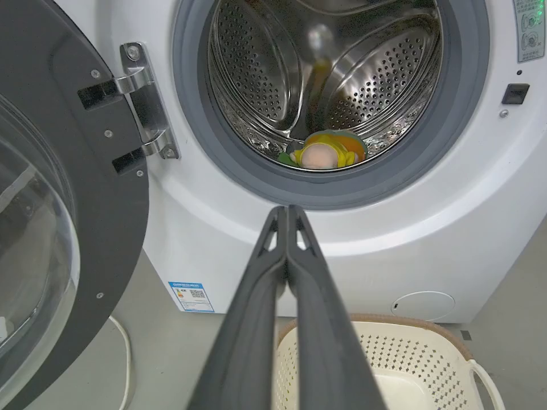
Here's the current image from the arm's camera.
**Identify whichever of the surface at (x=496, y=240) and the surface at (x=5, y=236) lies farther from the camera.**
surface at (x=496, y=240)

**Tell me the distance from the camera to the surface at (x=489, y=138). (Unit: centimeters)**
30.6

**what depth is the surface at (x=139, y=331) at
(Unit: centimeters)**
64.4

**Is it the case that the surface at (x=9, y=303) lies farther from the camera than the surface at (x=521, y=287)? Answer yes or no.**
no

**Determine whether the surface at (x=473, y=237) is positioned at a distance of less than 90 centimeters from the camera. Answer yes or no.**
yes

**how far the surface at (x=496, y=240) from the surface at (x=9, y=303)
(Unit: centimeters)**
60.3

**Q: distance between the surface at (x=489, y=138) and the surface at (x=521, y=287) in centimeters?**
51.6

